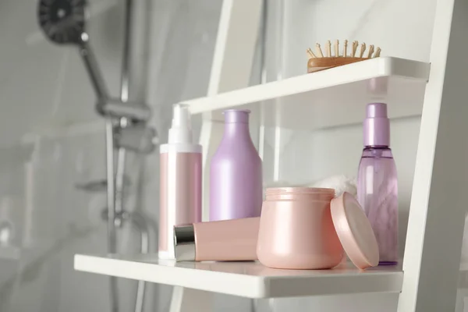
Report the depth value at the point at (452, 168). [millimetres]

1017 millimetres

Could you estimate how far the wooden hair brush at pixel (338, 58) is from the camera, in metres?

1.11 metres

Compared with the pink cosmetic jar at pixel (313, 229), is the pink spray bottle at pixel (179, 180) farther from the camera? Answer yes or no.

yes

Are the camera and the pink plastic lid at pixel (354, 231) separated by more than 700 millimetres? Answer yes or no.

yes

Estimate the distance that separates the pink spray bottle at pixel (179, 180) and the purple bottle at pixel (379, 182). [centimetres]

25 centimetres

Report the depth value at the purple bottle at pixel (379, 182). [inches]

43 inches

